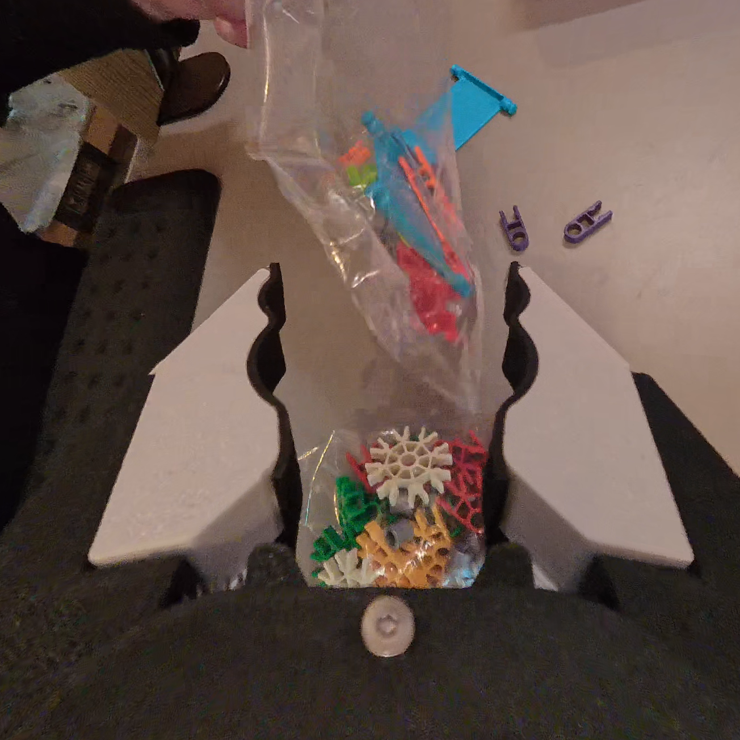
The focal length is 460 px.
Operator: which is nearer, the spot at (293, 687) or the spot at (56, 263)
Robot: the spot at (293, 687)
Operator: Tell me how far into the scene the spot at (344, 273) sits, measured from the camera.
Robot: 167 mm
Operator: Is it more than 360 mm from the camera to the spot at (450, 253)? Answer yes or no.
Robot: no
